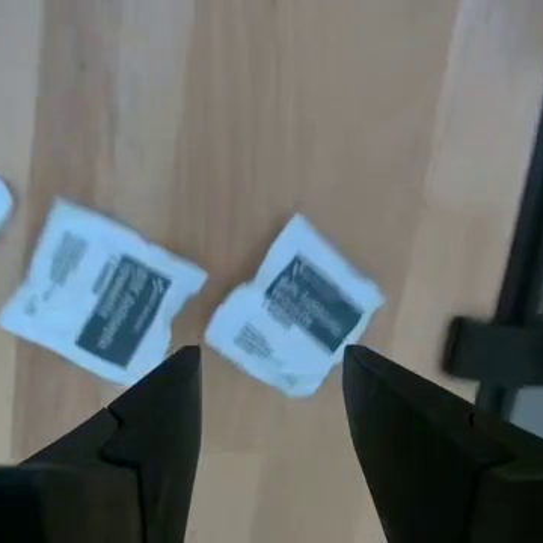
**Question:** how far ahead of the gripper tips is the small white packet at <98, 299> along its axis
(Unit: centimetres)
**Answer:** 5.9 cm

**Question:** left or right to line up w/ the small white packet at <98, 299>?
**Answer:** left

